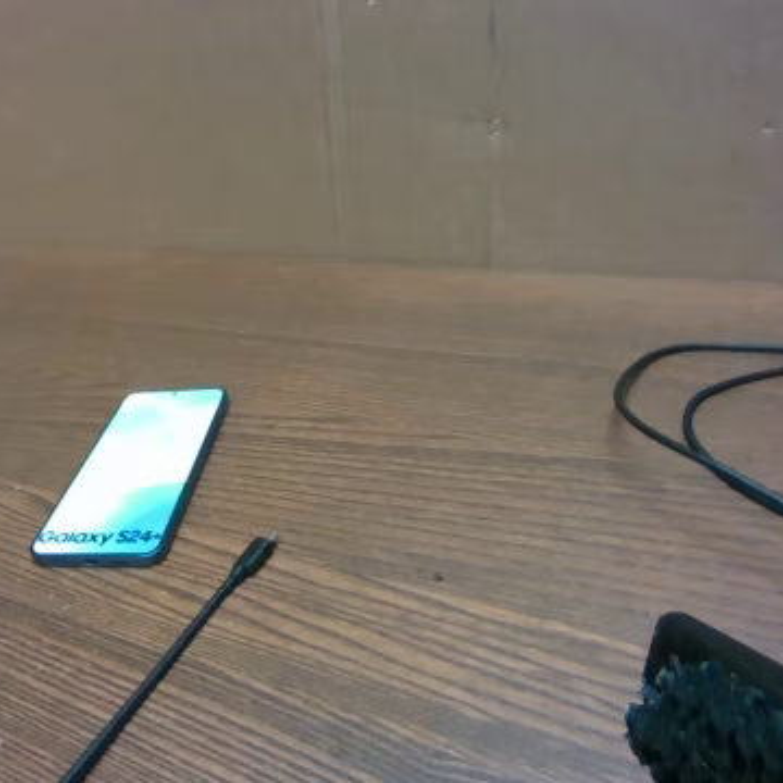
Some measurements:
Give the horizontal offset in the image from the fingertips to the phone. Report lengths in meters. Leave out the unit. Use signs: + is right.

-0.106

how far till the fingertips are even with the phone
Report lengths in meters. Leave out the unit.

0.244

